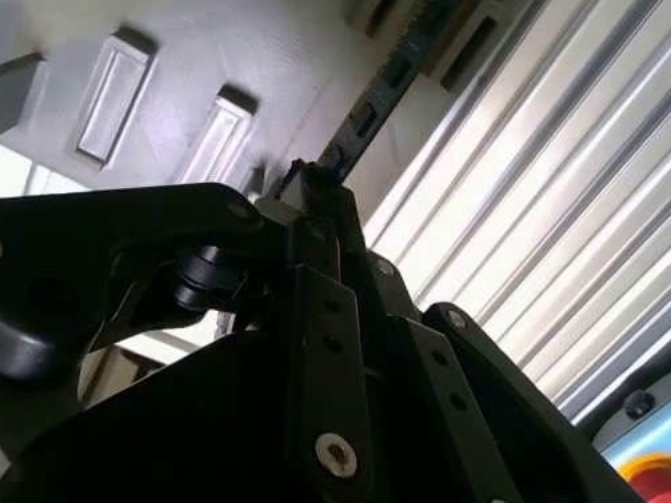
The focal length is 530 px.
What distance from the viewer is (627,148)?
0.250 metres

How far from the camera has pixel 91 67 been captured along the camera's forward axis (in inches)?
8.20

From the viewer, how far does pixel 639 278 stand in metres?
0.289

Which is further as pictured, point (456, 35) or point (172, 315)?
point (456, 35)

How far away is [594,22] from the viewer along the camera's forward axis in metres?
0.220

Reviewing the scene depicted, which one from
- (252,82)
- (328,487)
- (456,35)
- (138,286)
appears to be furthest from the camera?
(252,82)

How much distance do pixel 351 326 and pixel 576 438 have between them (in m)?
0.044

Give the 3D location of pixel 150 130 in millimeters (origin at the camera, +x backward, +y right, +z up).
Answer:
(-223, -81, 53)

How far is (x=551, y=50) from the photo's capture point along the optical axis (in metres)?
0.225

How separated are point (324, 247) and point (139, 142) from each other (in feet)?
0.485

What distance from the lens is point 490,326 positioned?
29.9 cm

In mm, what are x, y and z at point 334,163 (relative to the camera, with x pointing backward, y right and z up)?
(-162, -1, 27)

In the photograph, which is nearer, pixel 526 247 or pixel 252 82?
pixel 252 82

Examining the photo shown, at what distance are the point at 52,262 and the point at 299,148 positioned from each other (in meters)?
0.168

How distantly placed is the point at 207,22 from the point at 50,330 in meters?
0.172

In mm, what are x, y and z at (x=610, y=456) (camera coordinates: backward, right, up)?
(-301, 149, -111)

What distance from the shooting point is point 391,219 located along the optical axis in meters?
0.262

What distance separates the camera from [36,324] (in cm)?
6.4

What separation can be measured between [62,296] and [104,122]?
0.554 feet

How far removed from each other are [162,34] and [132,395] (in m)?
0.177

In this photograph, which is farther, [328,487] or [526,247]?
[526,247]

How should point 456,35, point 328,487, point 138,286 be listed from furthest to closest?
1. point 456,35
2. point 138,286
3. point 328,487

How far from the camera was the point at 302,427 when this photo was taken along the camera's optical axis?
2.55 inches
